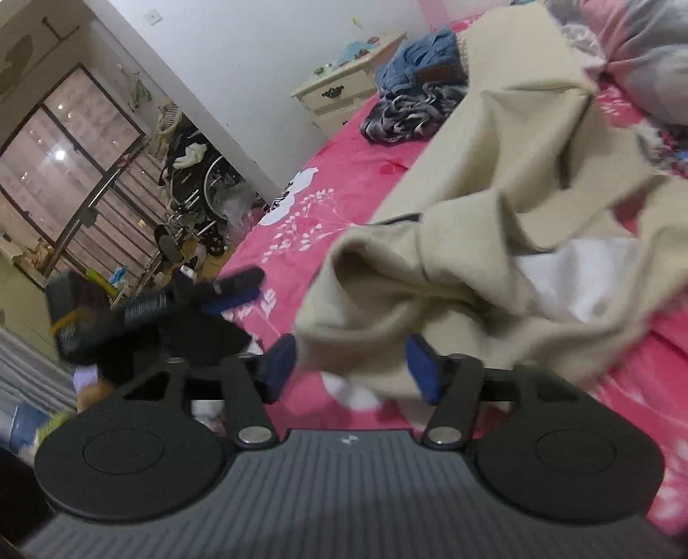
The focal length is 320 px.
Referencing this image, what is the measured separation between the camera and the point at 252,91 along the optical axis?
1468mm

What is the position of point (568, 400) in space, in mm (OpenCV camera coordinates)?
(57, 33, 65)

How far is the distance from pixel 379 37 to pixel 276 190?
0.99 metres

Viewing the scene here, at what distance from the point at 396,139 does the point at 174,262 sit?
1.99 meters

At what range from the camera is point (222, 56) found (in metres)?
1.30

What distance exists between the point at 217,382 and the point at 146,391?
0.02 m

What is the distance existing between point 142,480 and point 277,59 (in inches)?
75.17

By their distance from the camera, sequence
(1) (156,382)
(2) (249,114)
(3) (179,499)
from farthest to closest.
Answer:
(2) (249,114) > (1) (156,382) > (3) (179,499)

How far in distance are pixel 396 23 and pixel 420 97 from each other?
102.6 centimetres

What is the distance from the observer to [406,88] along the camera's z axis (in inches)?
20.36

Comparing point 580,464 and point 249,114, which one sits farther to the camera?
point 249,114

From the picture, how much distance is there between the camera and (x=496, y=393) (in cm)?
8.1

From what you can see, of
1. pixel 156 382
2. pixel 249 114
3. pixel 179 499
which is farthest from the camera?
pixel 249 114

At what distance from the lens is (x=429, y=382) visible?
96 mm

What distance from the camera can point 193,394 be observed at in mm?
81

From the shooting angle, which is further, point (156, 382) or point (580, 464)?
point (156, 382)

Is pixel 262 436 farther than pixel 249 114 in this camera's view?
No

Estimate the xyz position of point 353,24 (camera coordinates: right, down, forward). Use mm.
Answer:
(12, -1225, 1224)

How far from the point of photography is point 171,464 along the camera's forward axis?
0.144 ft

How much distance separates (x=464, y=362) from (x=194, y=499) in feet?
0.27

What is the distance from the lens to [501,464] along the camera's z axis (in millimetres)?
46

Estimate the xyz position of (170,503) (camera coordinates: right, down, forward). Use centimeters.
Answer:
(-2.9, 3.7, 3.5)

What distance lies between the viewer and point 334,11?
1190 millimetres
